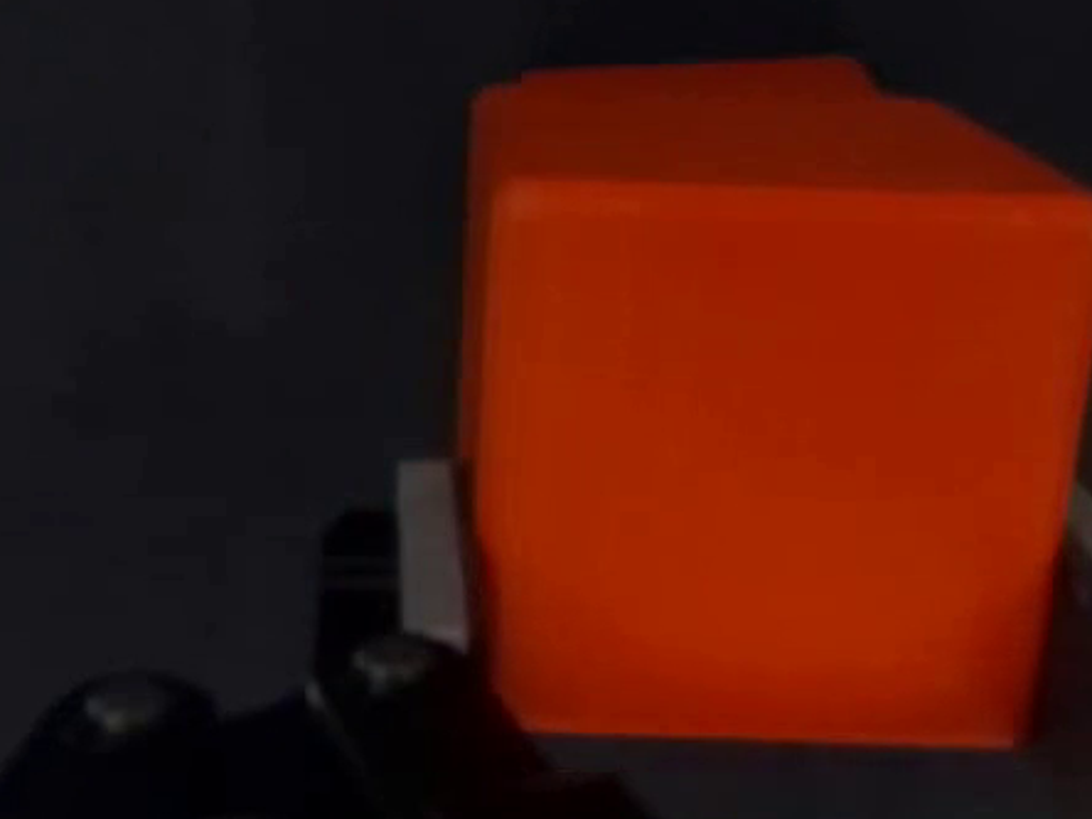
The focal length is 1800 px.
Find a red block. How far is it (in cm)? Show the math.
Position in the image: (793, 461)
Endpoints: (463, 390), (1082, 414)
Size in the image = sqrt((1082 - 463)**2 + (414 - 390)**2) = 619 px
Physical size ~ 5.3 cm
Distance = focal length * physical size / size in the image = 1800 * 5.3 / 619 = 15.4 cm
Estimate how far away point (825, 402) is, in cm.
15.3
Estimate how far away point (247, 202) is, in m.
0.294
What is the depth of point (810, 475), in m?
0.155
